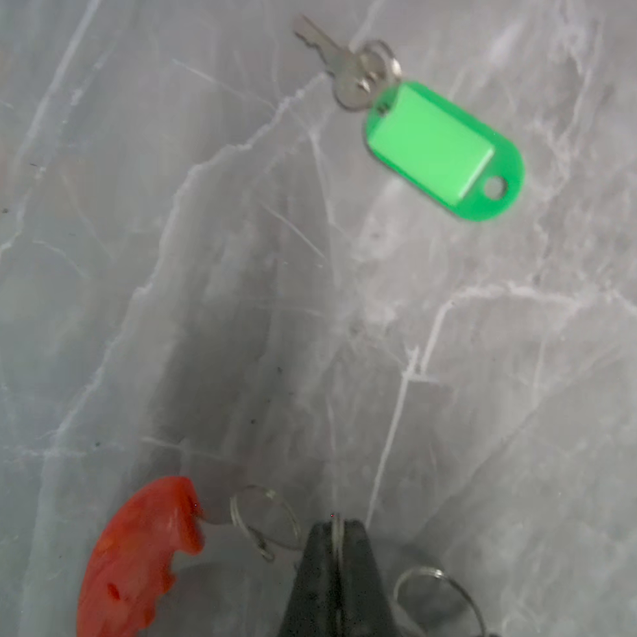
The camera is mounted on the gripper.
Input: Next: overall length of the green tag. Use centimeters. Format: JSON
Output: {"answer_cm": 5}
Input: Tell me the distance from the viewpoint to the green tag. Use centimeters. Format: JSON
Output: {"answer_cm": 12}
